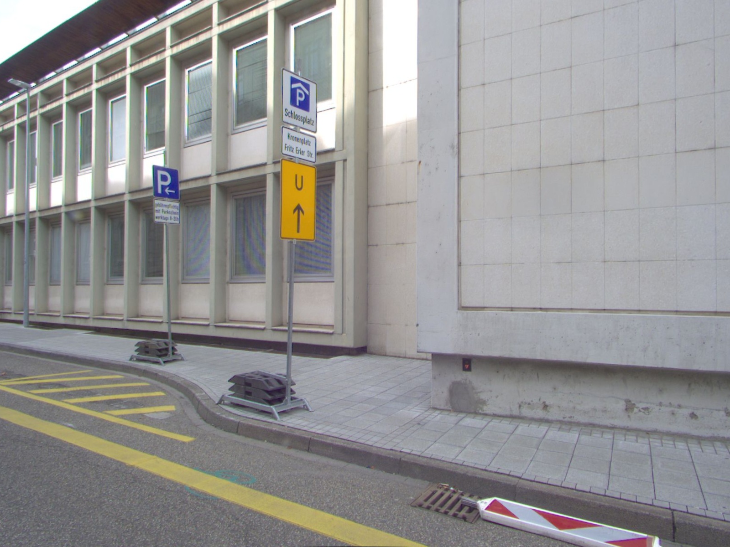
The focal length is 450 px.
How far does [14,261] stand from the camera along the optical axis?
61.5 ft

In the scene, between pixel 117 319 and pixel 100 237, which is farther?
pixel 100 237

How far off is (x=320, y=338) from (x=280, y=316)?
145 centimetres

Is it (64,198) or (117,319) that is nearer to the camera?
(117,319)

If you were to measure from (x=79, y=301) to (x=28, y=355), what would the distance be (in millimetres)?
5400

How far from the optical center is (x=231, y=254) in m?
11.5

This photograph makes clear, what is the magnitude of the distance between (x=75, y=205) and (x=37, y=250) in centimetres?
300

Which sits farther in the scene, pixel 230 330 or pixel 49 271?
pixel 49 271

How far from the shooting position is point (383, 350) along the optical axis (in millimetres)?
9291

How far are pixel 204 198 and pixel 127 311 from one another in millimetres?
4298

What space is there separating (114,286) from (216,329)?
211 inches

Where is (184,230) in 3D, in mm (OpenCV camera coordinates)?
(-5103, -1154, 12514)

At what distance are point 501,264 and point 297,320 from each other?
6111mm

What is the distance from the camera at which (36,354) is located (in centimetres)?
1048

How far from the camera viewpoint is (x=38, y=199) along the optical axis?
17.2m

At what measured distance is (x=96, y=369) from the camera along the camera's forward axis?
28.5 feet

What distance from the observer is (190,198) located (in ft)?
40.9

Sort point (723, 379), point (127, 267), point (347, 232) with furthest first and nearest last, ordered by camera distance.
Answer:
point (127, 267)
point (347, 232)
point (723, 379)

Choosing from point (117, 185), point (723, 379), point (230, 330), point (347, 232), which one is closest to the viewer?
point (723, 379)

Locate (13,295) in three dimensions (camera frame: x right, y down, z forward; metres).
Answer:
(-14.50, 0.86, 18.08)

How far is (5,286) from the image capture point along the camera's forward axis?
18.6 meters

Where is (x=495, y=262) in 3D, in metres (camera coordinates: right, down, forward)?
(1.48, -0.12, 5.16)

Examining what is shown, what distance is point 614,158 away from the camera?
15.4ft
